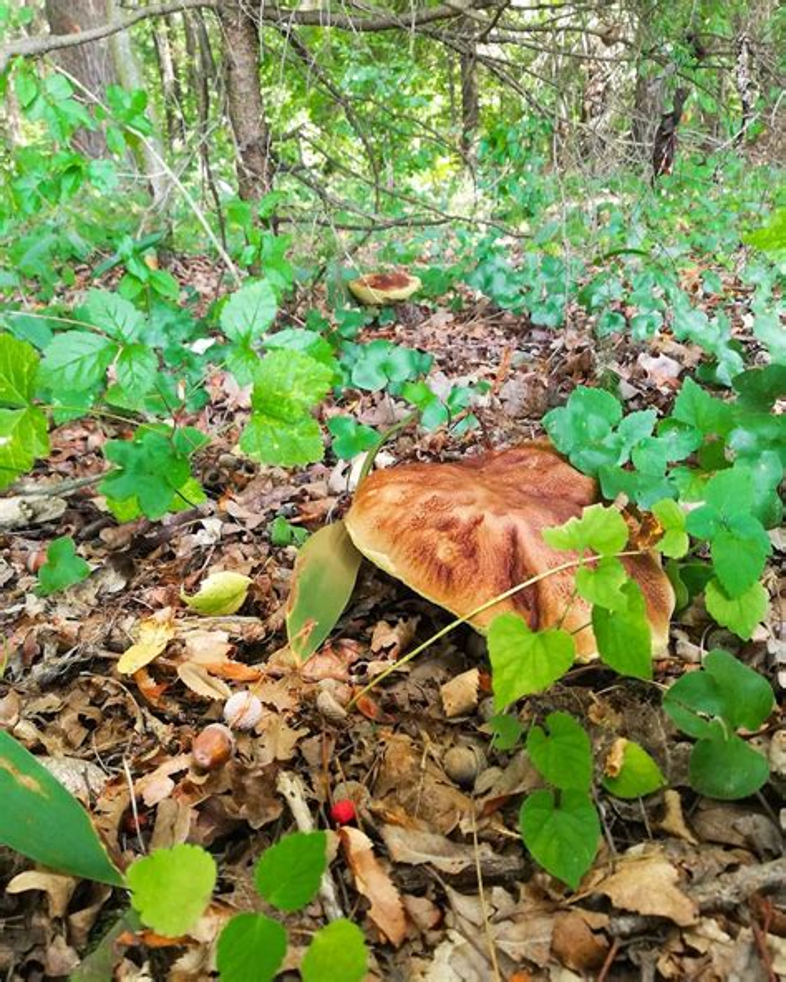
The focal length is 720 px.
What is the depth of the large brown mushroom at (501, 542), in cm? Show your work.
Edge pixels: (368, 473), (666, 653)
Actual size ≈ 17.6 cm
Size in the image = √((666 - 368)² + (653 - 473)²) = 348 px
Distance from the camera = focal length × actual size / size in the image = 720 × 17.6 / 348 = 36.4 cm
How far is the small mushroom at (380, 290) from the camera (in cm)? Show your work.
Edge pixels: (350, 292), (421, 285)
Actual size ≈ 9.4 cm
Size in the image = √((421 - 350)² + (292 - 285)²) = 71 px
Distance from the camera = focal length × actual size / size in the image = 720 × 9.4 / 71 = 95.3 cm
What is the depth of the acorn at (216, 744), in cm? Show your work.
Edge pixels: (213, 723), (213, 769)
Actual size ≈ 2.1 cm
Size in the image = 769 - 723 = 46 px
Distance from the camera = focal length × actual size / size in the image = 720 × 2.1 / 46 = 32.9 cm
